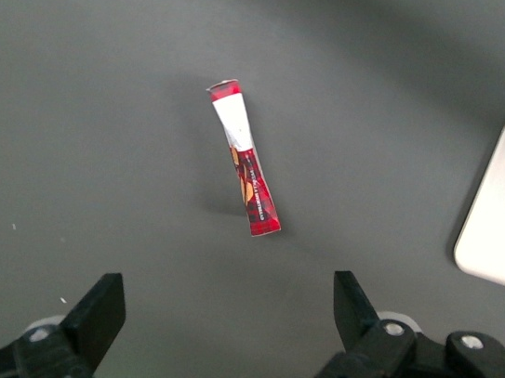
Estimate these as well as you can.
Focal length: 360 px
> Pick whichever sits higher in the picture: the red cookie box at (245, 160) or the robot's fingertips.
the red cookie box at (245, 160)
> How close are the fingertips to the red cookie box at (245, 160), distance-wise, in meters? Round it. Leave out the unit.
0.32
